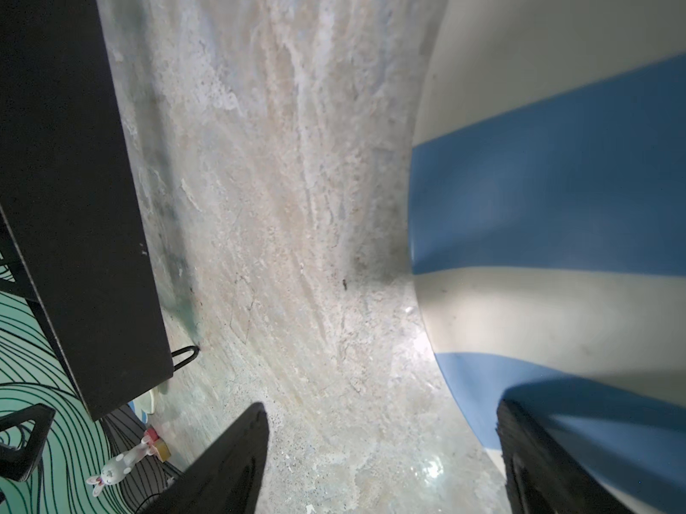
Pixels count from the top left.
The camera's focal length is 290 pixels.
**Camera-to-surface at 344,479 range, in cm?**
About 18.2 cm.

**What depth does the camera see the striped plate at pixel 603,200 at, in cm?**
About 5.6 cm from the camera.

**Let me know the depth of the bare counter at pixel 291,223. Measure in cm.**
Around 13.7 cm.

**Quick one: depth of the surface at 112,153, in cm?**
Its depth is about 16.8 cm.

**Next: the surface at 223,402 or the surface at 351,236, which is closer to the camera?**
Looks like the surface at 351,236.

**What distance is there between the bare counter at pixel 291,223 and the striped plate at pixel 603,200, in cm?**
About 11.3 cm, straight-line.

